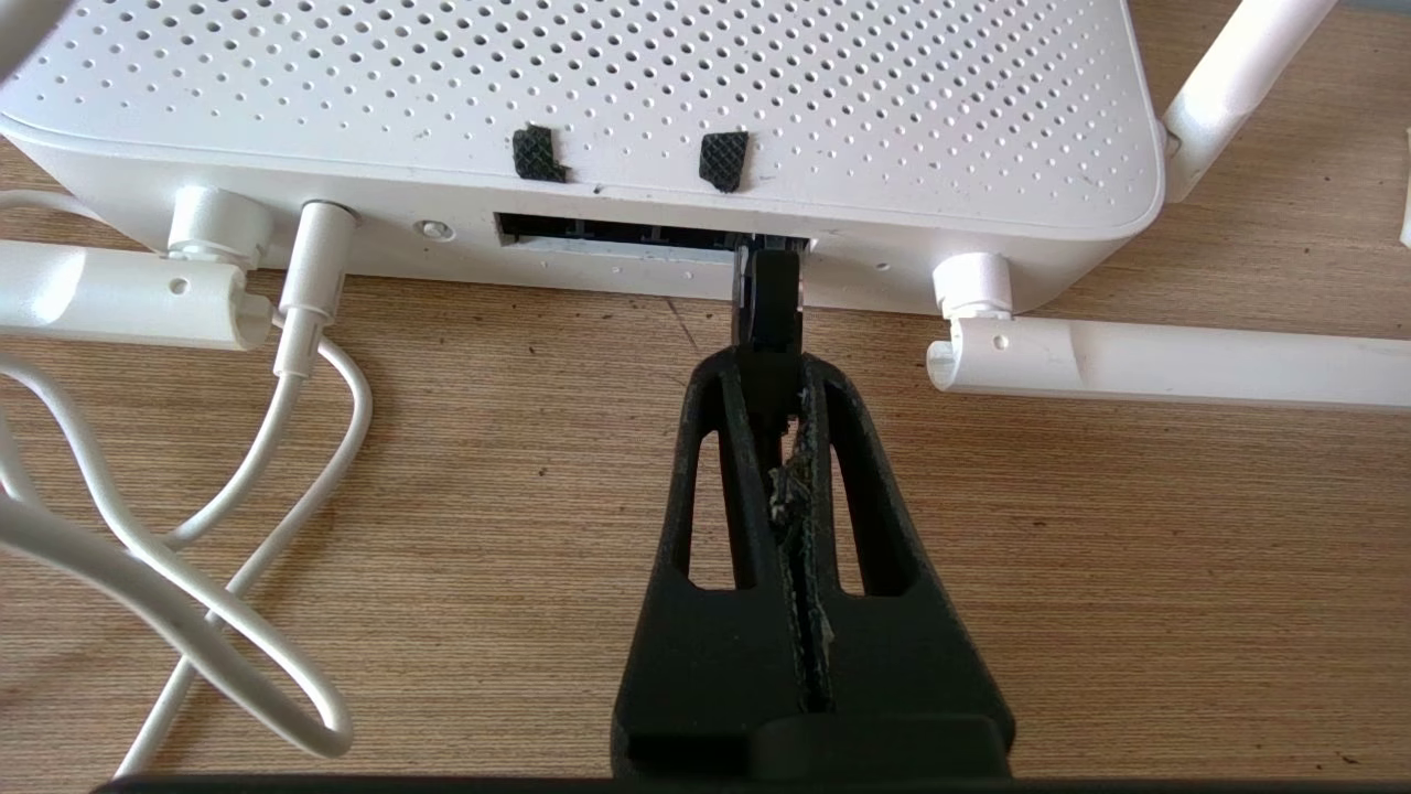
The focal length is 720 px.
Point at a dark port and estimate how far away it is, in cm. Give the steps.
Position in the image: (516, 224)
Edges: (500, 226), (802, 246)
Size in the image = √((802 - 500)² + (246 - 226)²) = 303 px
Actual size ≈ 6.0 cm
Distance from the camera = focal length × actual size / size in the image = 720 × 6.0 / 303 = 14.3 cm
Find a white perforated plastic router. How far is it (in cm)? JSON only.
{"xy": [948, 119], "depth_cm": 14.1}
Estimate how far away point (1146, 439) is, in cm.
16.8
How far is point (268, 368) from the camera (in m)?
0.144
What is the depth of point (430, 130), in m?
0.125
